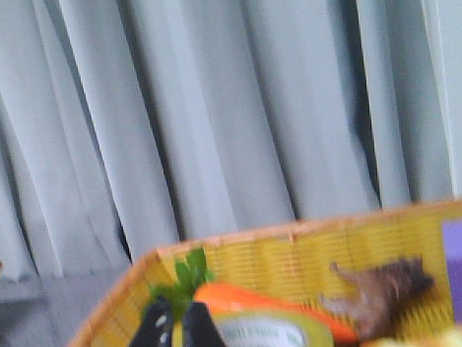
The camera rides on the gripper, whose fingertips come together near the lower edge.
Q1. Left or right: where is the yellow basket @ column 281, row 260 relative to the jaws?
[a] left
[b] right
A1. [b] right

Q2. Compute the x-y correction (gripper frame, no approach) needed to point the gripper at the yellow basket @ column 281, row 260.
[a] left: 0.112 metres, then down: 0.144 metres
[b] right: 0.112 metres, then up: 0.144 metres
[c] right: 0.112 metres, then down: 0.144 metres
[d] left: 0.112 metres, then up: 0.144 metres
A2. [c] right: 0.112 metres, then down: 0.144 metres

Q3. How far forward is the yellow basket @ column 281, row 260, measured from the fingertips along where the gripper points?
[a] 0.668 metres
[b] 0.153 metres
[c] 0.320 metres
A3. [c] 0.320 metres

